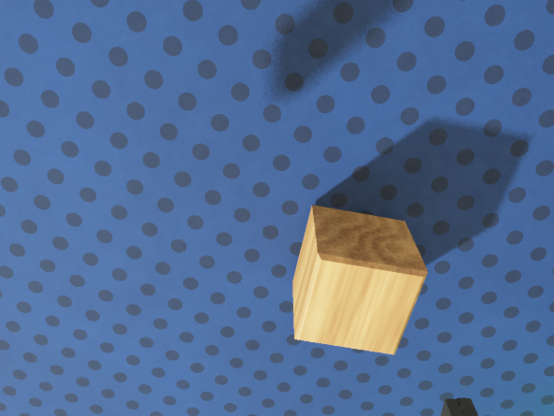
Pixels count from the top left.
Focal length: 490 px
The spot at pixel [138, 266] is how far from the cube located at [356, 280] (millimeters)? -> 72 mm
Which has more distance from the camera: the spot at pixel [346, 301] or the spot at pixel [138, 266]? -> The spot at pixel [138, 266]
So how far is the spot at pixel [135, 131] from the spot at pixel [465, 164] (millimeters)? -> 93 mm
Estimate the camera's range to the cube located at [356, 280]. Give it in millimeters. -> 123 mm
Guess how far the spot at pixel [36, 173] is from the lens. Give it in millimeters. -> 141 mm
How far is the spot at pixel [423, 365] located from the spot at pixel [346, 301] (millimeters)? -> 67 mm
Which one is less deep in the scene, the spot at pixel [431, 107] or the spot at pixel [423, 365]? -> The spot at pixel [431, 107]
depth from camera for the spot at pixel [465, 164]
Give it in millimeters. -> 138 mm
